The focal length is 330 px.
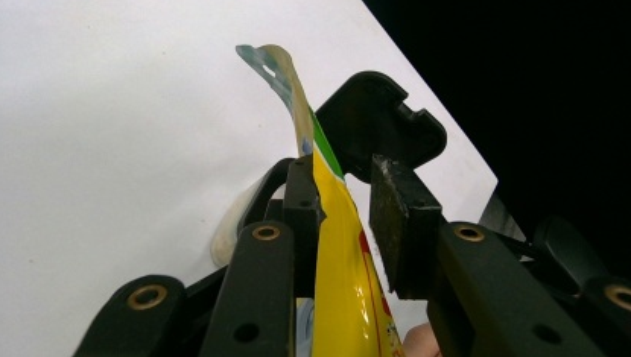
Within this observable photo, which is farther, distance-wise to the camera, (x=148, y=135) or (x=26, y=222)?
(x=148, y=135)

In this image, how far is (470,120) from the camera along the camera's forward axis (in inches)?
41.31

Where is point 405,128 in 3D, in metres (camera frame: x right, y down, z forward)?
(0.054, -0.030, 0.199)

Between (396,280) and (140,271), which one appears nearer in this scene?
(396,280)

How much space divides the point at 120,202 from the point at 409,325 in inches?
11.50

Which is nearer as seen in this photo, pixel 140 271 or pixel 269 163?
pixel 140 271

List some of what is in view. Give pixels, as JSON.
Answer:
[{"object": "bag", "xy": [336, 246]}]

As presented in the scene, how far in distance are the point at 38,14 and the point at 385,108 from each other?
0.896ft

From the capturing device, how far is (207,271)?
25.4 cm

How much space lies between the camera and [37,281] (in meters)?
0.200

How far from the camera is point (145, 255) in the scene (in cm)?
23.5

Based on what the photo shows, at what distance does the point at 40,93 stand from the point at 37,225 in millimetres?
96

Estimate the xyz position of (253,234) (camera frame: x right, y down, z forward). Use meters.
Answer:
(-0.014, 0.013, 0.073)

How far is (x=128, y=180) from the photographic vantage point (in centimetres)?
24.6

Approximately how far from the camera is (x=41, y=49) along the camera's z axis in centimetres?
24.3

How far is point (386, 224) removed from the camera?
94mm

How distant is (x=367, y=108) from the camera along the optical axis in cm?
19.8

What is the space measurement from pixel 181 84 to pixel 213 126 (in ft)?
0.154
